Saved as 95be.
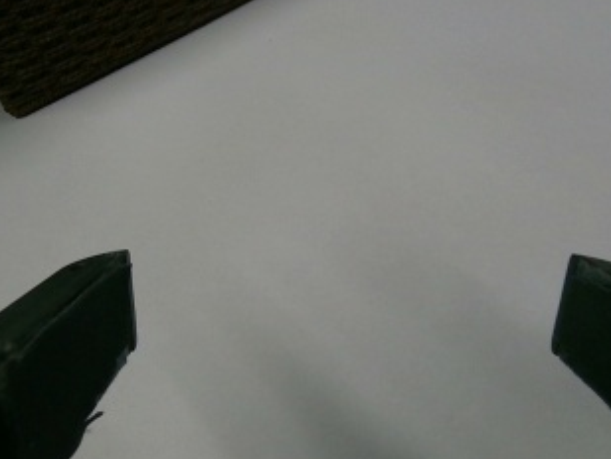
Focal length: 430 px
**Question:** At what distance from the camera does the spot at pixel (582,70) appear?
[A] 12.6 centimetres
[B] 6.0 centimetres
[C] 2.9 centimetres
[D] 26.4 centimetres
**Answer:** D

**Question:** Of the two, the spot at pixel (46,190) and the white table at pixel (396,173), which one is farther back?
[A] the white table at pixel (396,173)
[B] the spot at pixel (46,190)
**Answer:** B

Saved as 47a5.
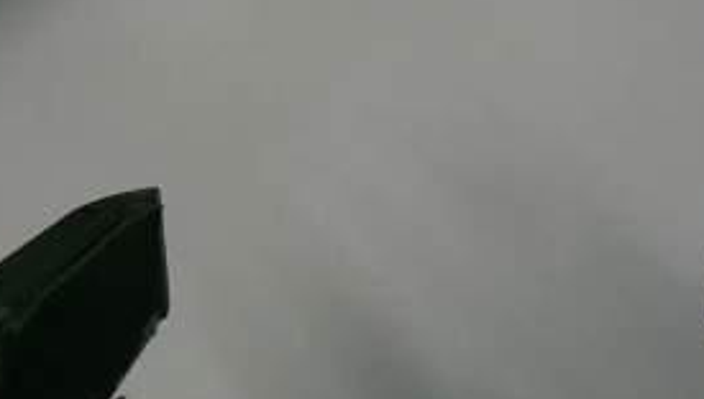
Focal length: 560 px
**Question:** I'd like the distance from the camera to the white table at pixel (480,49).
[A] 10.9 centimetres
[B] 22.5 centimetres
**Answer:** B

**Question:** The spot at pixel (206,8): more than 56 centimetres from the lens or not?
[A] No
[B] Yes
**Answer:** A

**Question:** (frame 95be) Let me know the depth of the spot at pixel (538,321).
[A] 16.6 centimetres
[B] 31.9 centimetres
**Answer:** A

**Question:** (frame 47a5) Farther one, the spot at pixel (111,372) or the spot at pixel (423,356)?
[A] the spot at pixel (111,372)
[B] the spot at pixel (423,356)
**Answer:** B

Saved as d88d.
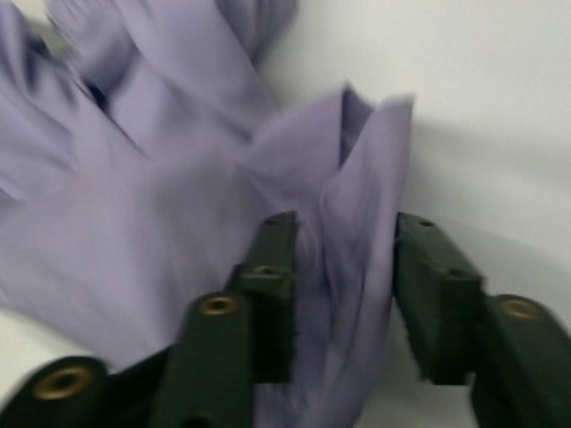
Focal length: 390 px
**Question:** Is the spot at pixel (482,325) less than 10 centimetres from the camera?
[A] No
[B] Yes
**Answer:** B

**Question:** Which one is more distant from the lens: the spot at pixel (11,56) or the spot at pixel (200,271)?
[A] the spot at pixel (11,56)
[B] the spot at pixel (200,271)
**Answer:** A

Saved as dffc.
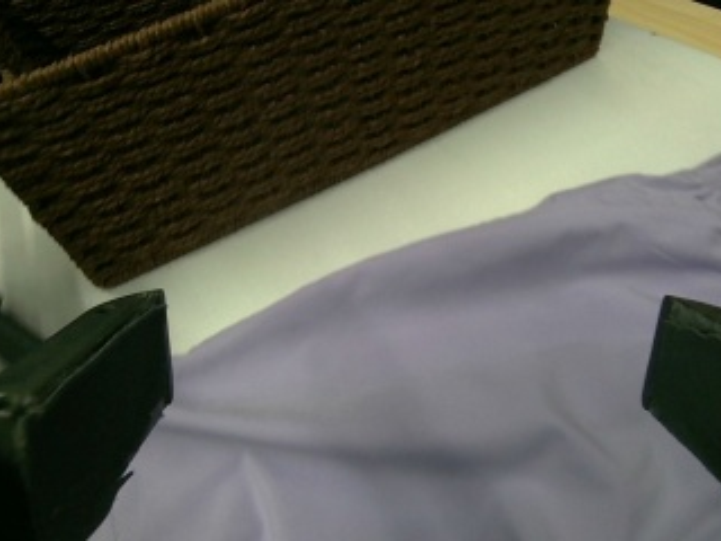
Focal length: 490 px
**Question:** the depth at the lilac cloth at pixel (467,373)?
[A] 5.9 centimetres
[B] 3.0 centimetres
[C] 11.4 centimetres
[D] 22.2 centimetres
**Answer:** D

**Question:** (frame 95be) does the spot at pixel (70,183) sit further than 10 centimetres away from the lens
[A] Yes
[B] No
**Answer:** A

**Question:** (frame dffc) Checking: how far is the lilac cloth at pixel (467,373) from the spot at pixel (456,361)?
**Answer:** 0.7 centimetres

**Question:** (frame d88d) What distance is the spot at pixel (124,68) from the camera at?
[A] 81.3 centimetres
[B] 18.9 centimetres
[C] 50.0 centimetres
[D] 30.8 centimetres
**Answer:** B

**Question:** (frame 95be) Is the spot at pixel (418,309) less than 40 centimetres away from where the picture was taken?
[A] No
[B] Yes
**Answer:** B

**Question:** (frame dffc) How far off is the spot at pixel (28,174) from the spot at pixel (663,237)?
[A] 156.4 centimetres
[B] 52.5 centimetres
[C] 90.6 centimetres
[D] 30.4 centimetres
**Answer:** D

